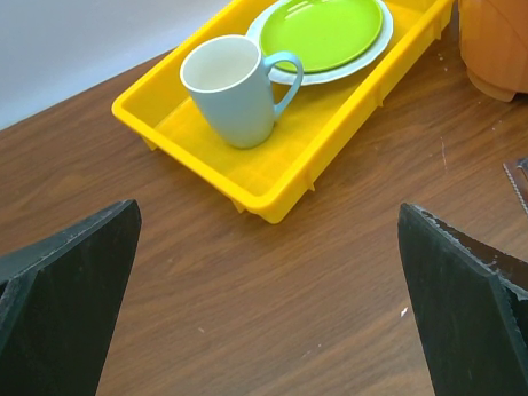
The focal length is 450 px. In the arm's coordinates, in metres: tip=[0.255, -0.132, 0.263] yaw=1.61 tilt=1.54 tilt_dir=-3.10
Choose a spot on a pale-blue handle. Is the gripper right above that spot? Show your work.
Pale-blue handle: pixel (282, 56)
Going straight down, the gripper lands at: (354, 382)
Error right in the picture: about -0.032 m
Error up in the picture: about 0.266 m
Picture right, in the arm's axes = (cos(yaw), sin(yaw)) = (cos(1.61), sin(1.61)) = (-0.039, 0.999)
Picture up, in the arm's axes = (-sin(yaw), cos(yaw)) = (-0.999, -0.039)
Move = error right * picture right + error up * picture up = -0.032 * (-0.039, 0.999) + 0.266 * (-0.999, -0.039) = (-0.264, -0.042) m
New position = tip + move = (0.255, -0.132) + (-0.264, -0.042) = (-0.009, -0.174) m
Length of the move = sqrt((-0.264)^2 + (-0.042)^2) = 0.267 m
Lined up (within 0.02 m)? 0.267 >= 0.02, so no
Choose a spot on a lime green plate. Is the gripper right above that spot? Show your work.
Lime green plate: pixel (328, 25)
Going straight down, the gripper lands at: (354, 382)
Error right in the picture: about 0.012 m (measured parallel to the ground, though from here the point appears left of the landing spot)
Error up in the picture: about 0.379 m
Picture right, in the arm's axes = (cos(yaw), sin(yaw)) = (cos(1.61), sin(1.61)) = (-0.039, 0.999)
Picture up, in the arm's axes = (-sin(yaw), cos(yaw)) = (-0.999, -0.039)
Move = error right * picture right + error up * picture up = 0.012 * (-0.039, 0.999) + 0.379 * (-0.999, -0.039) = (-0.379, -0.003) m
New position = tip + move = (0.255, -0.132) + (-0.379, -0.003) = (-0.124, -0.135) m
Length of the move = sqrt((-0.379)^2 + (-0.003)^2) = 0.379 m
Lined up (within 0.02 m)? 0.379 >= 0.02, so no
